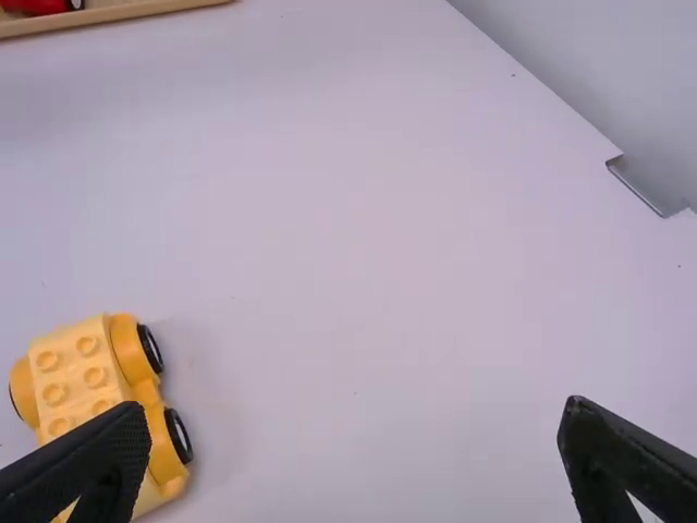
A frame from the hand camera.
To touch the black wheel at (x=175, y=425), the robot must shift its gripper 8 cm to the left, 8 cm down and 7 cm forward.
